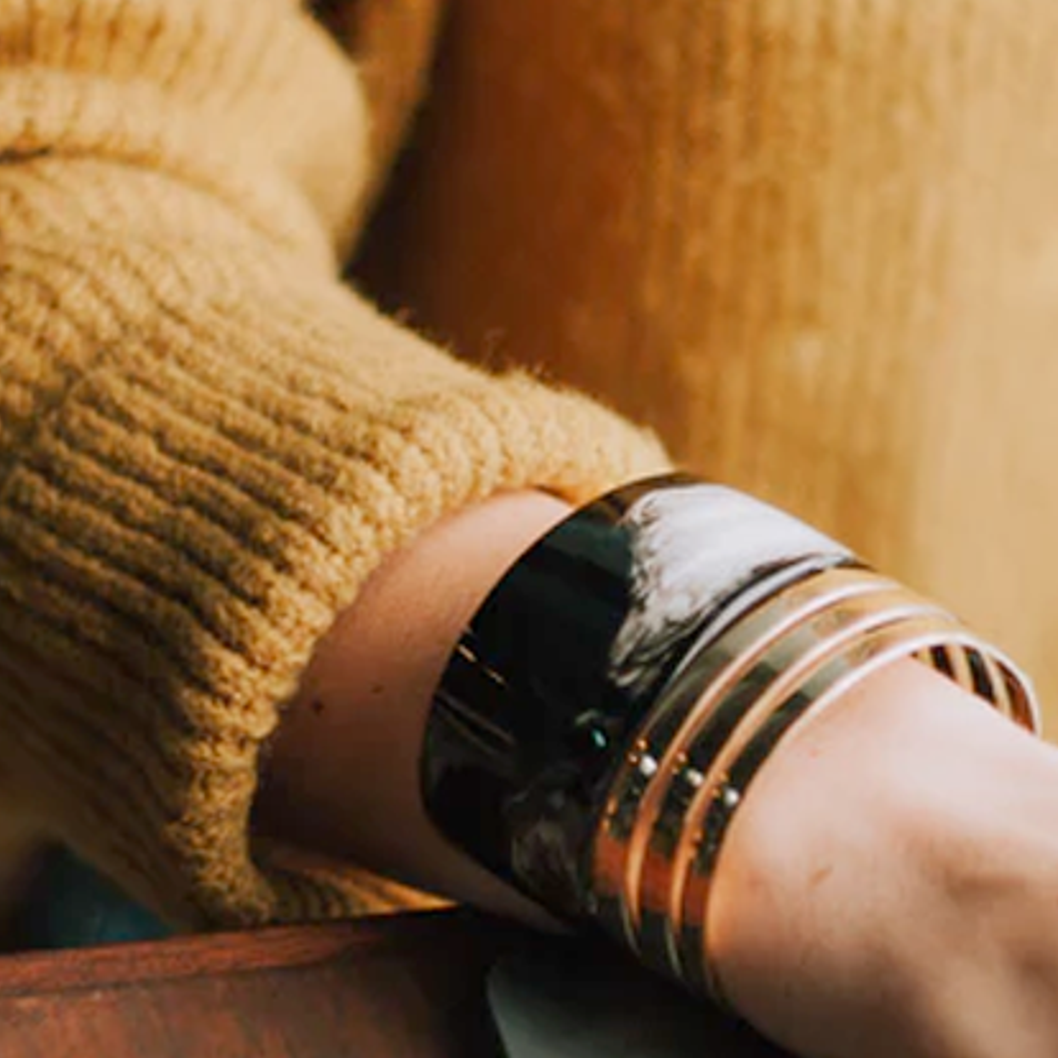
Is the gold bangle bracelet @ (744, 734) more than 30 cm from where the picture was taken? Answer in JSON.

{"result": true}

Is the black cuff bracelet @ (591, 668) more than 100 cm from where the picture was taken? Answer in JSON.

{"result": false}

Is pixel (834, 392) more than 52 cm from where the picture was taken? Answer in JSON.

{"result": true}

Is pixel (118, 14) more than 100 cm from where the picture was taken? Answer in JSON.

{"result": false}

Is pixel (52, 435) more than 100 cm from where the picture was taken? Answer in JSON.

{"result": false}

